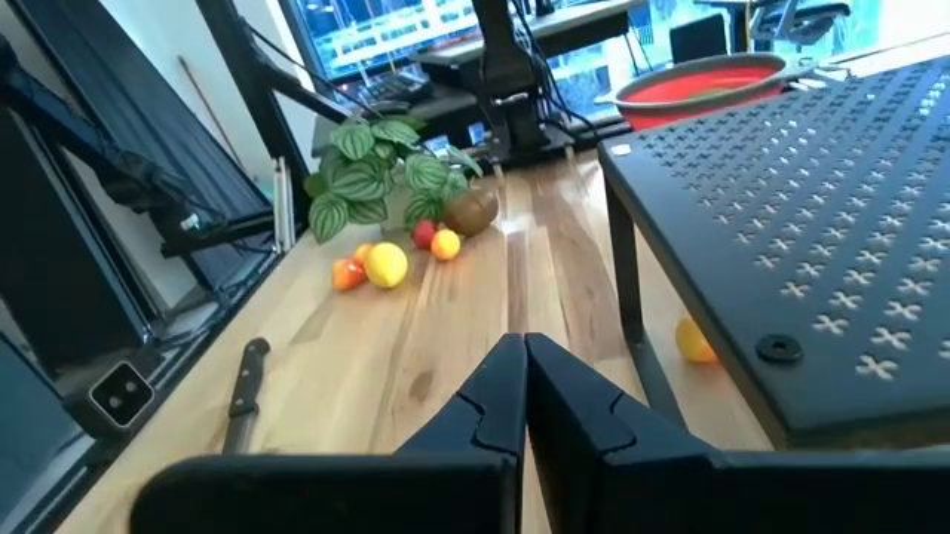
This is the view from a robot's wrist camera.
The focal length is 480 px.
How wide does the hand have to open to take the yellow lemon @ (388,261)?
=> 4.4 centimetres.
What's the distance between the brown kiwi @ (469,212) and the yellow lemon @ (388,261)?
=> 11.6 centimetres.
